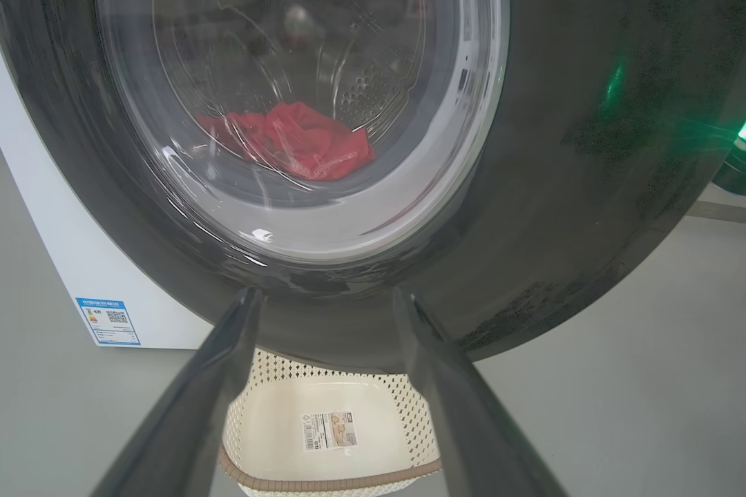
1. 3 inches of clearance, enough for the barcoded paper label at pixel (x=329, y=426)?
Yes.
2. how long is the barcoded paper label at pixel (x=329, y=426) actually, not in the image
Use inches. Tell me briefly.
The longest side of the barcoded paper label at pixel (x=329, y=426) is approximately 3.1 inches.
